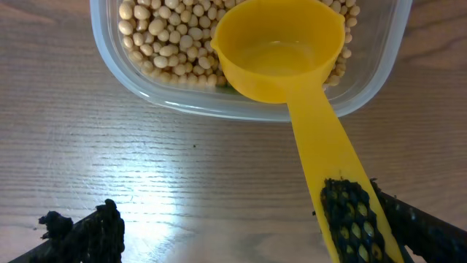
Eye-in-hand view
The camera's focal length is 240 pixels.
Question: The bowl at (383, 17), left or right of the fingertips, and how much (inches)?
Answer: 3.4 in right, more or less.

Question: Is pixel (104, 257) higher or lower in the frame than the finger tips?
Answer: Pixel (104, 257) is lower in the frame.

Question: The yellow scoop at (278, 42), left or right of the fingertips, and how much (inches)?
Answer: 1.1 in right, more or less.

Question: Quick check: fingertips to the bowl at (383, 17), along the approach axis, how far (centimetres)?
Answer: 7.7 cm or so.

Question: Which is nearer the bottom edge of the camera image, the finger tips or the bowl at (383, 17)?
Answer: The finger tips are nearer the bottom of the camera image than the bowl at (383, 17).

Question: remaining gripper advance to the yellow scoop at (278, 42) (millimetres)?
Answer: Roughly 74 mm ahead of the tips.

